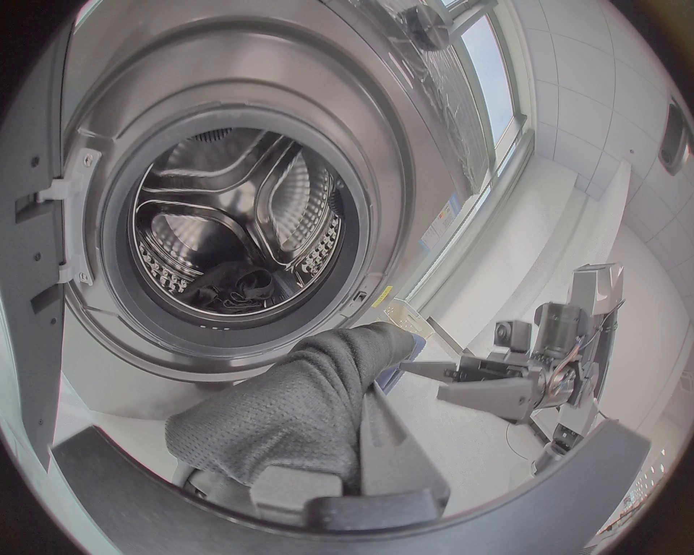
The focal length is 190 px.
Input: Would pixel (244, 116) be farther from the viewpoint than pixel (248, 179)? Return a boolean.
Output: false
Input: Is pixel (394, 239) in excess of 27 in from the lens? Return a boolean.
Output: false
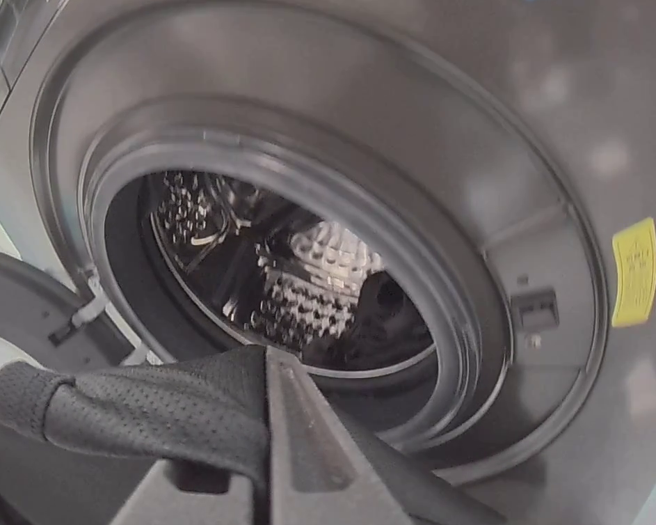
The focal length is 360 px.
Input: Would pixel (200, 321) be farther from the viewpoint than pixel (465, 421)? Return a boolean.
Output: true
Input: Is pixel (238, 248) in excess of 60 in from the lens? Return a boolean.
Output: false
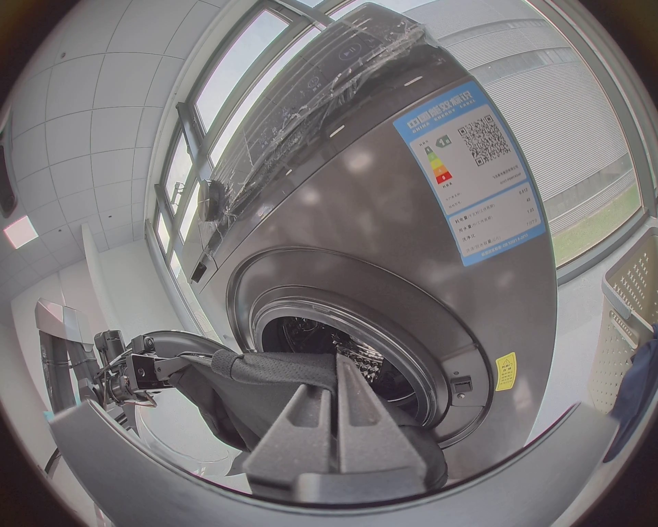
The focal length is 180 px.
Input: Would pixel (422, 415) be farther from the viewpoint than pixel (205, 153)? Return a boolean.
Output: false
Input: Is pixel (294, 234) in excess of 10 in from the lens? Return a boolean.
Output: false
